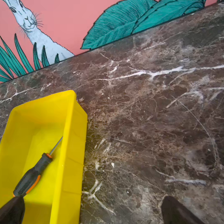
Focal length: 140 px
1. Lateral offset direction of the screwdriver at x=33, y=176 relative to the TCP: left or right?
left
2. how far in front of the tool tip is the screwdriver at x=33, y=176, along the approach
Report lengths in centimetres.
13.9 centimetres
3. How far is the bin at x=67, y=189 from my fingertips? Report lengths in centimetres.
11.8 centimetres
